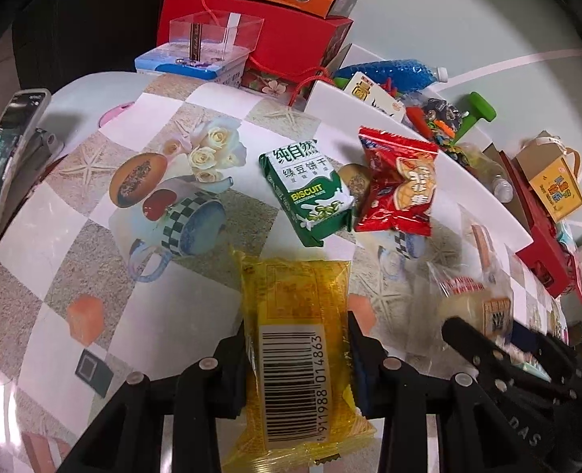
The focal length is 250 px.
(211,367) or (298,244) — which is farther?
(298,244)

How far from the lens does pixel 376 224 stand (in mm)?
173

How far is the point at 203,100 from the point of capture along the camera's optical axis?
7.70 inches

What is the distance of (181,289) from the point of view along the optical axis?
5.13 inches

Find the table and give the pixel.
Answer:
(77, 240)

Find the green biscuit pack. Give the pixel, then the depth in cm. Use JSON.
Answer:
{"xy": [307, 191], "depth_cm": 15.8}

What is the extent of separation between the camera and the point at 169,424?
0.287ft

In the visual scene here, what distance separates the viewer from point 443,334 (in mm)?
131

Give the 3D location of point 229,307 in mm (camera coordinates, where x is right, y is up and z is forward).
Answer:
(-36, -40, 134)

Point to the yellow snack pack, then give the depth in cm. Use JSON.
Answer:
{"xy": [298, 340], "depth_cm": 10.2}

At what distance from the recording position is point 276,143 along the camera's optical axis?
0.196m

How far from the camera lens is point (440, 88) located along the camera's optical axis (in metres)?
0.404

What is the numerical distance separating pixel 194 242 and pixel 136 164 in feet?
0.279

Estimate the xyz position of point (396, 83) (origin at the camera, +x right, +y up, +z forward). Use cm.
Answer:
(19.7, 29.6, 37.5)

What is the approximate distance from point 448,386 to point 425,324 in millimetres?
122

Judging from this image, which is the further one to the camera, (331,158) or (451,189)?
(451,189)

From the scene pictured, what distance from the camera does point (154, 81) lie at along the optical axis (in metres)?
0.192

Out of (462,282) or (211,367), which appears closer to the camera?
(211,367)

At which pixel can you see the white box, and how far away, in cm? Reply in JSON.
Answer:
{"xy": [475, 197], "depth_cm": 25.4}

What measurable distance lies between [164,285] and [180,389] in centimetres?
8.1

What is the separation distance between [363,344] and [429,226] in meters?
0.129
